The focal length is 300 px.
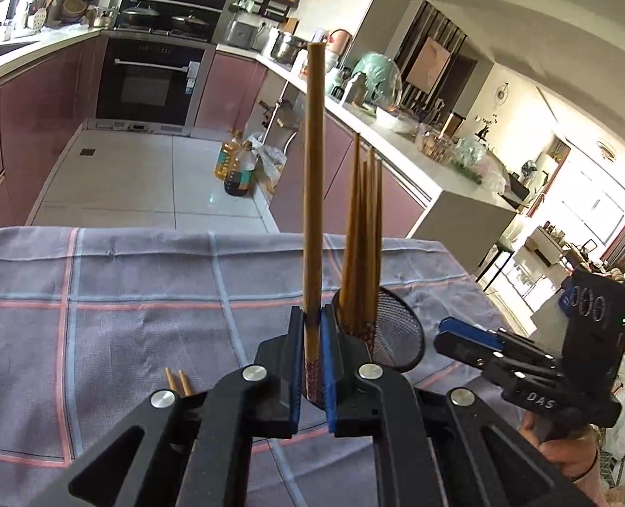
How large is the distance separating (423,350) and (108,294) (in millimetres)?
293

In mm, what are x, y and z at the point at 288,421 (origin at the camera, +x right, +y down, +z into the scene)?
(-6, 44, 70)

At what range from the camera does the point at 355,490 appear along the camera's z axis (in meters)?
0.197

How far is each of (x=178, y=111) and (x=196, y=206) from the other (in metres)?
0.985

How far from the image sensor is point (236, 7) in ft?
6.064

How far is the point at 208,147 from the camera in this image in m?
2.150

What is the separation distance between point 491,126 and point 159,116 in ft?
15.841

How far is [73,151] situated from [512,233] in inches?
228.86

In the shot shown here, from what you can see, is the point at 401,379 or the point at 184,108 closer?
the point at 401,379

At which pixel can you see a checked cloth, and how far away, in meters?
(65, 313), 0.202 meters

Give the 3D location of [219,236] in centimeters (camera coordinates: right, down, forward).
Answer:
(-11.4, -2.0, 35.4)

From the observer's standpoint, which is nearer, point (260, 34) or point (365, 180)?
point (365, 180)

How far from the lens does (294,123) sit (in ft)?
5.065

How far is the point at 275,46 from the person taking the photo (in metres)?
1.731

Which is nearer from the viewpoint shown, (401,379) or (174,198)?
(401,379)

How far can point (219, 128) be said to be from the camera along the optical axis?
2201mm

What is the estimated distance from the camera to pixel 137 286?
263 mm

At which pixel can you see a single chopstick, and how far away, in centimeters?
(313,177), 10.6 centimeters

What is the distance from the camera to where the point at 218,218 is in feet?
5.218
